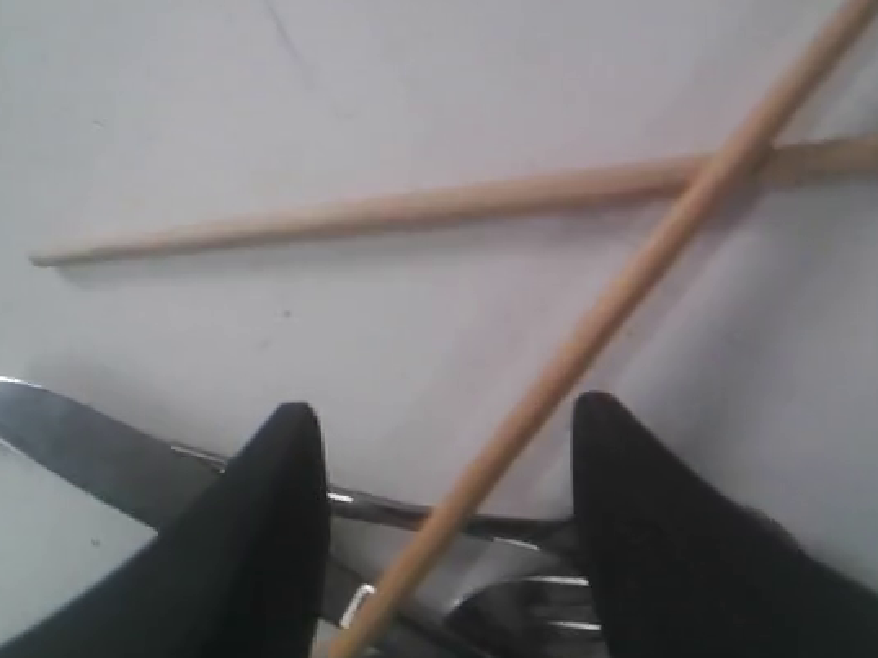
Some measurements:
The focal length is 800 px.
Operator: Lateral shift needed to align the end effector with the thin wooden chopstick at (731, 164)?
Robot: right: 61 millimetres
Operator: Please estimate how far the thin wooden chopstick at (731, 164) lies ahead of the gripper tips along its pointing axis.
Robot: approx. 58 millimetres
